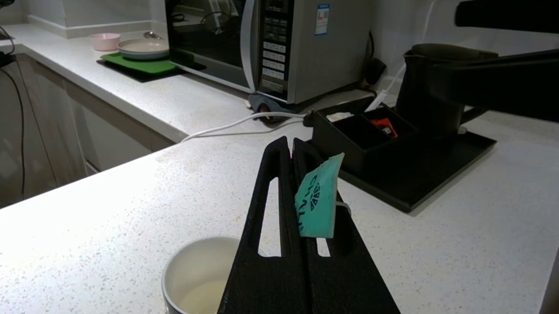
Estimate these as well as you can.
Which of these two is further from the camera: pixel x=67, y=180, the flat black tray at x=429, y=171?
[A] pixel x=67, y=180
[B] the flat black tray at x=429, y=171

A

Please compare pixel x=247, y=144 and pixel x=107, y=286 and say which is nearer to the camera.
[A] pixel x=107, y=286
[B] pixel x=247, y=144

A

How much distance separates the camera from pixel x=22, y=159?
[A] 1489 mm
[B] 365 mm
[C] 737 mm
[D] 3005 mm

A

